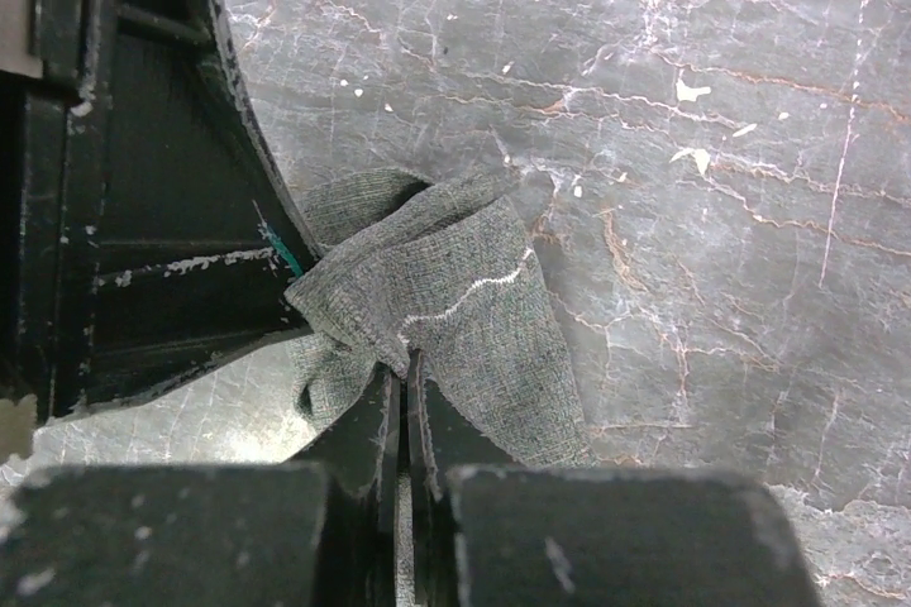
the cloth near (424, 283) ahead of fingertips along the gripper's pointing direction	0.016 meters
